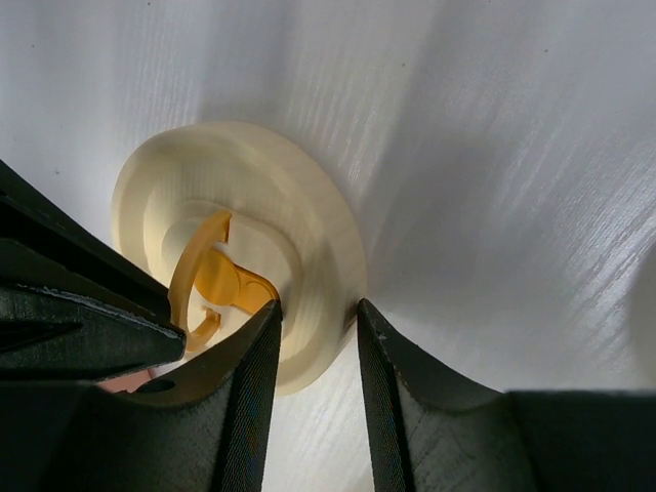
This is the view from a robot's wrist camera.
Of the point at x=228, y=109 and the point at x=243, y=423, is the latter farther from the camera? True or false? false
Where along the depth axis is the point at x=637, y=370, counting from the camera? A rough figure will do. about 5 inches
Find the depth of the point at x=332, y=149. A rough figure will do. about 5 inches
So how far away from us is the point at x=514, y=277 in this picture? A rough figure will do. about 5 inches
Estimate how far from the lens the point at x=255, y=28 is. A rough figure will do. about 5 inches
Depth of the point at x=67, y=185 from the viewer? A rough figure will do. about 8 inches
Let me check the distance from the point at x=67, y=185 to the point at x=228, y=109. A rough figure will do. about 5 inches
